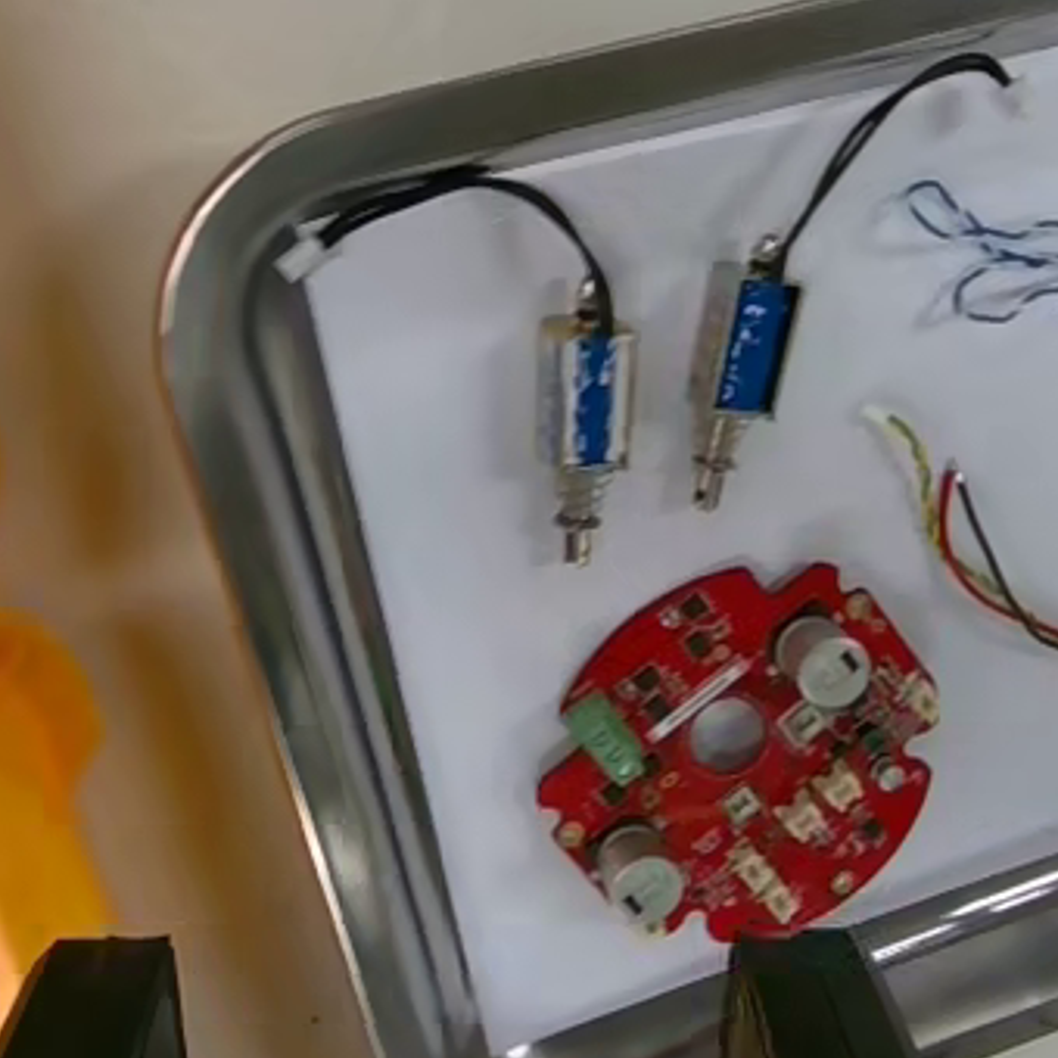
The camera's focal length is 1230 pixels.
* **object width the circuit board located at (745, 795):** 3.6 inches
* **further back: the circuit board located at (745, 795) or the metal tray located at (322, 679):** the circuit board
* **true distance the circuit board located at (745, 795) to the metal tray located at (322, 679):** 4.4 inches
